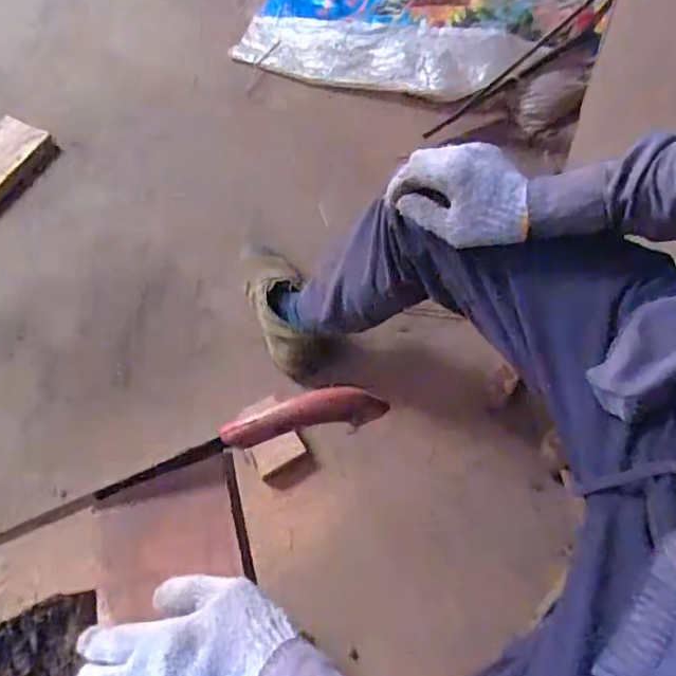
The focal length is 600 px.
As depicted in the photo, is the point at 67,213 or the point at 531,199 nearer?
the point at 531,199

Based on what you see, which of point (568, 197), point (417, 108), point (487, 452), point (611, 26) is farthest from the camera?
point (417, 108)

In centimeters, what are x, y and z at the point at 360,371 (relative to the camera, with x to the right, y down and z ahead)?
(3.8, 5.4, 98.3)

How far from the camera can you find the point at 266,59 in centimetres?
132.6

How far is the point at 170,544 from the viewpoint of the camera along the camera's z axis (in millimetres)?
534

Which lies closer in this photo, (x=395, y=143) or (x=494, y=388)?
(x=494, y=388)

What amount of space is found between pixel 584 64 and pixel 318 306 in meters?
0.740

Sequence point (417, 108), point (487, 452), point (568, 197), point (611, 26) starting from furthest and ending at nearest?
point (417, 108) → point (487, 452) → point (611, 26) → point (568, 197)

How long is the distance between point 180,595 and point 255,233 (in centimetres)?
114.6

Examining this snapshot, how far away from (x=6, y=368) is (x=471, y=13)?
4.122ft

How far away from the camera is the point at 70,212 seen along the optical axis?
141.1 cm

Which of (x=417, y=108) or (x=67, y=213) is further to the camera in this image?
(x=67, y=213)

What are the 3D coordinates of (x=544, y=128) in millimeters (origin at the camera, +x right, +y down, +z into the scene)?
(435, -442, 1220)

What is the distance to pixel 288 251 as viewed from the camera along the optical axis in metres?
1.557

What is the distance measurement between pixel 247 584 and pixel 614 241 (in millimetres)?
427

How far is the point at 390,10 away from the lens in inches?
49.72

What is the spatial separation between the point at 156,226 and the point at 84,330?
307mm

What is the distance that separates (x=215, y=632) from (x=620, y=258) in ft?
1.511

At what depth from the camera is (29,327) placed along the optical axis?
4.540 feet

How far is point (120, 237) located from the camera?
1.487 m

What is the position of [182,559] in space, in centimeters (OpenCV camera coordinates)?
(-13.1, 18.7, 52.8)

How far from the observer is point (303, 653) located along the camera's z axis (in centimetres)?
42.1

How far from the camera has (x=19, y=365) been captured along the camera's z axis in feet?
4.541
